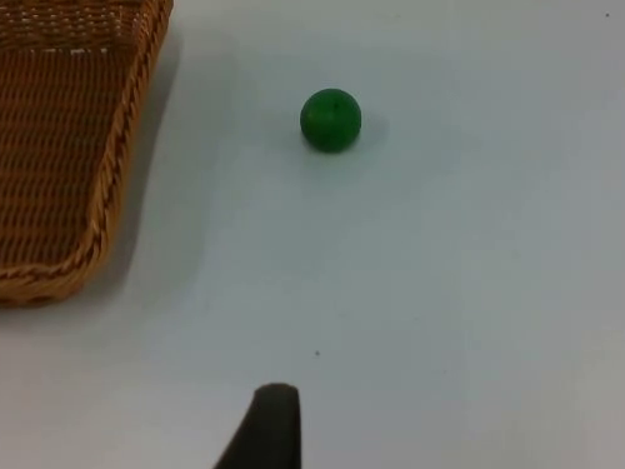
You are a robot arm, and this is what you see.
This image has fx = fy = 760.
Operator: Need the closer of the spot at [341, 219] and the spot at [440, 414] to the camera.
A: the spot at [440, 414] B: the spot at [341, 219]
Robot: A: the spot at [440, 414]
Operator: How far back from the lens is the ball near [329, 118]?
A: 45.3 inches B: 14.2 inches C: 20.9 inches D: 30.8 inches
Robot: C: 20.9 inches
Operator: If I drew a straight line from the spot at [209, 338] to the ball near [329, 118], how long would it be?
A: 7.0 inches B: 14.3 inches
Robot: A: 7.0 inches
